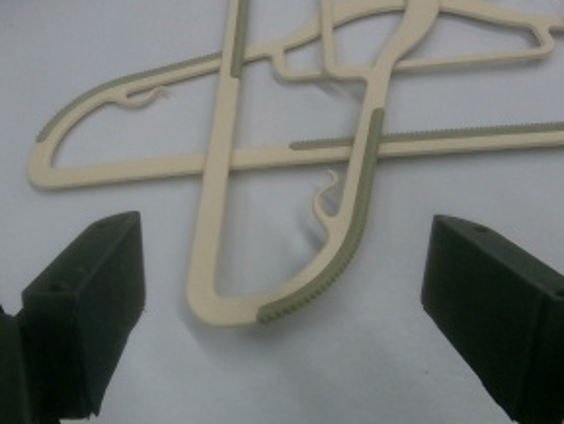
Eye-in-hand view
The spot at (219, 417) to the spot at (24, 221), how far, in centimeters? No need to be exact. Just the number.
13
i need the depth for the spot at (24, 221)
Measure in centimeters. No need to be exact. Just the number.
20
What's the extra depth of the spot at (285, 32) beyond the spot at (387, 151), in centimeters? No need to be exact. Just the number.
5
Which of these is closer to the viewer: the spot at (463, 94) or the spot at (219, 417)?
spot at (219, 417)
